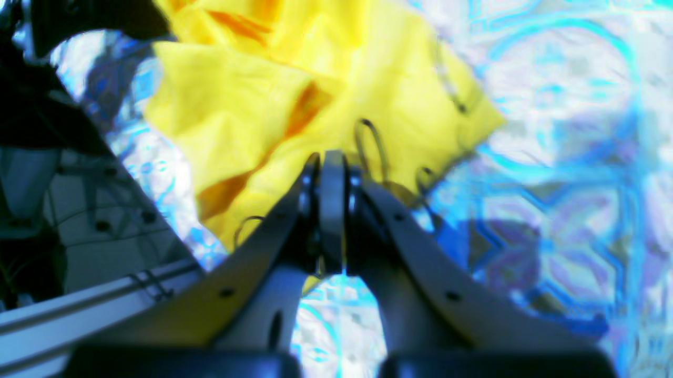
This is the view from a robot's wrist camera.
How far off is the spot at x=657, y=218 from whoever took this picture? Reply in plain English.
About 0.148 meters.
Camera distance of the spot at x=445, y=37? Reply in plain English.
It's roughly 0.185 meters from the lens.
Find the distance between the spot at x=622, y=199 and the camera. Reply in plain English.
It's about 0.153 meters away.
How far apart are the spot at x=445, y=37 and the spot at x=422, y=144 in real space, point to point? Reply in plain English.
Around 0.073 meters, point to point.
